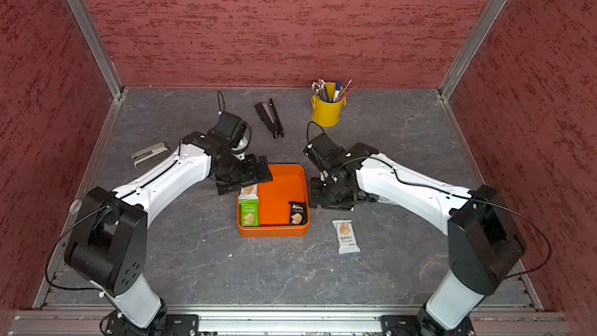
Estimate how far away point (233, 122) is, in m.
0.72
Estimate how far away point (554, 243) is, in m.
0.80
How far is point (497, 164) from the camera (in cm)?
100.9
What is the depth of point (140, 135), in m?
1.11
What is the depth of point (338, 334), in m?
0.77
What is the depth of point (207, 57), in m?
1.17
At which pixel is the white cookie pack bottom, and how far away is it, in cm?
(348, 243), 87.6 cm
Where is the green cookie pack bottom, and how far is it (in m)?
(250, 208), 0.912 m
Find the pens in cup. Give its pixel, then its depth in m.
(334, 91), 1.096 m
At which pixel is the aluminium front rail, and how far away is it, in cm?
(222, 333), 76.7 cm
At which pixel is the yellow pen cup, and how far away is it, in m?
(326, 114), 1.113 m
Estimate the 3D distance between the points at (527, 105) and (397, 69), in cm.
40.5
